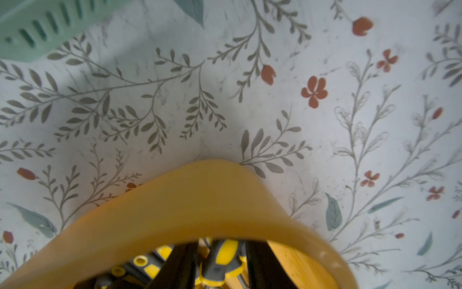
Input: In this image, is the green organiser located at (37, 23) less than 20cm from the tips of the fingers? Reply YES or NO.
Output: YES.
